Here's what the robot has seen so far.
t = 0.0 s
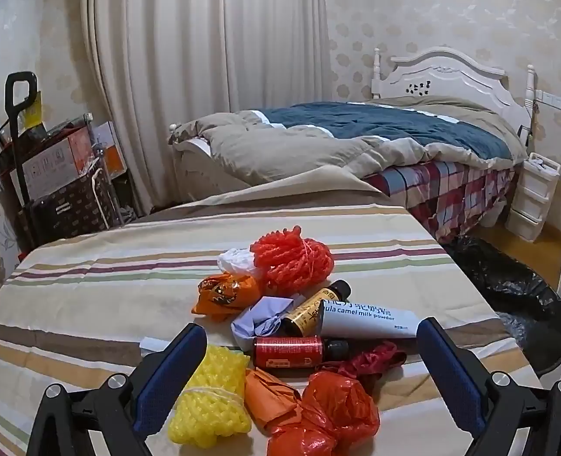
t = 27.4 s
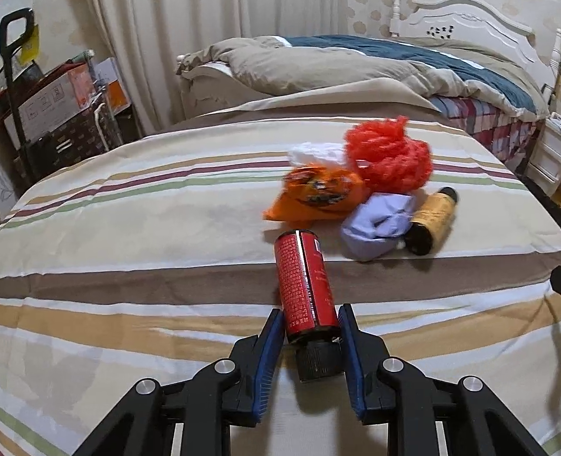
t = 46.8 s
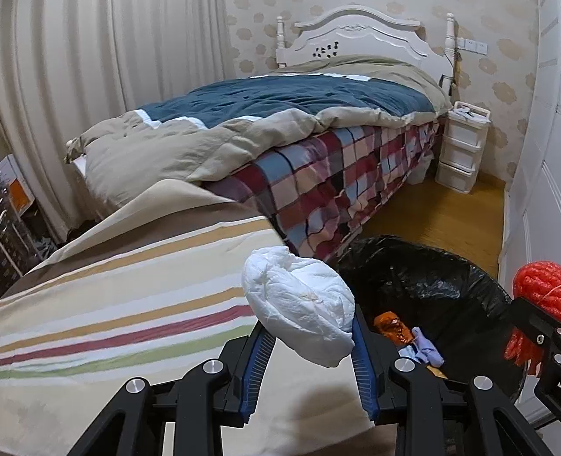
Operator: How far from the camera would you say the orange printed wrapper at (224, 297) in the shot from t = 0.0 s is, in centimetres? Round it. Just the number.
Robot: 21
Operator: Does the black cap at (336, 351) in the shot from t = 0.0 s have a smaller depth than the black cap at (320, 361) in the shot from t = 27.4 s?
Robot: no
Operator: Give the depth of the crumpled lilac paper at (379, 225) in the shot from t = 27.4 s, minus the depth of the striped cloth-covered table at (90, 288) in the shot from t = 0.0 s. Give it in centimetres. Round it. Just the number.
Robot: -13
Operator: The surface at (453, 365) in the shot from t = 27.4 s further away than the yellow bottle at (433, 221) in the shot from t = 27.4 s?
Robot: no
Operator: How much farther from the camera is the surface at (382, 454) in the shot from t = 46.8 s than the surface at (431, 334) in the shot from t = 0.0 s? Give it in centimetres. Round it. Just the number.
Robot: 2
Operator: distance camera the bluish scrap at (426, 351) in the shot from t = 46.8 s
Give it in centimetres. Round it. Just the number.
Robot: 29
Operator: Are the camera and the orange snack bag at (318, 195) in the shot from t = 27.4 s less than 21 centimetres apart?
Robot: yes
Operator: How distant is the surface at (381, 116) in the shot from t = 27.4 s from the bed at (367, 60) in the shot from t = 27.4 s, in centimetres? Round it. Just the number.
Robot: 21
